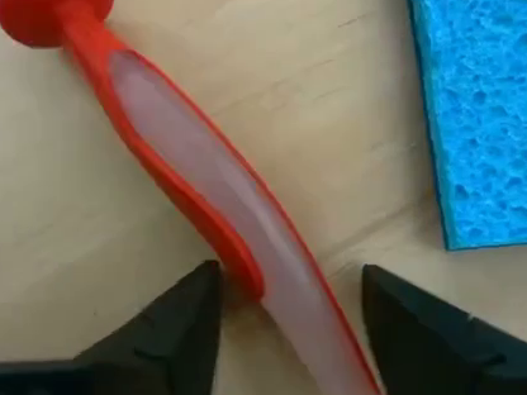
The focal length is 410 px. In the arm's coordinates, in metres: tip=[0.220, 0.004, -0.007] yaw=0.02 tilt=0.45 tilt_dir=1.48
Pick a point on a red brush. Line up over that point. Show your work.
Red brush: at (188, 169)
Spot straight below the gripper: (297, 280)
Offset right in the image ≈ -0.027 m
Offset up in the image ≈ 0.027 m
Image right, in the arm's axes = (cos(yaw), sin(yaw)) = (cos(0.02), sin(0.02)) = (1.000, 0.020)
Image up, in the arm's axes = (-sin(yaw), cos(yaw)) = (-0.020, 1.000)
Move = offset right · image right + offset up · image up = -0.027 · (1.000, 0.020) + 0.027 · (-0.020, 1.000) = (-0.028, 0.026) m
New position = tip + move = (0.220, 0.004) + (-0.028, 0.026) = (0.192, 0.030) m
Length of the move = √((-0.028)² + 0.026²) = 0.038 m
Lined up to begin with (within 0.02 m)? 0.038 ≥ 0.02, so no
